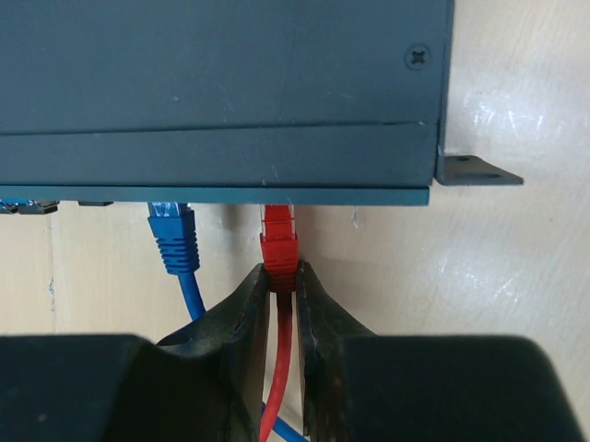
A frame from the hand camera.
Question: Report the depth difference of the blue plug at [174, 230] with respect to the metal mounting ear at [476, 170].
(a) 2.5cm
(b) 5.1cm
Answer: (a) 2.5cm

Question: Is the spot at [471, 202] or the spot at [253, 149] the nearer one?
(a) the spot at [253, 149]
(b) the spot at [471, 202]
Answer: (a) the spot at [253, 149]

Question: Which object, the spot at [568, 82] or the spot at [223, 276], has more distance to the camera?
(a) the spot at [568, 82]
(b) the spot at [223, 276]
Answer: (b) the spot at [223, 276]

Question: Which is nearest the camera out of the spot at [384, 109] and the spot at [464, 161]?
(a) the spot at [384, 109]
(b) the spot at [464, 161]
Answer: (a) the spot at [384, 109]

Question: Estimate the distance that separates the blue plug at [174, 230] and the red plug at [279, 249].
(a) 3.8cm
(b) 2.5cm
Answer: (a) 3.8cm

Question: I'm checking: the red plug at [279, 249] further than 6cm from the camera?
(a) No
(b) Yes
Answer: (b) Yes

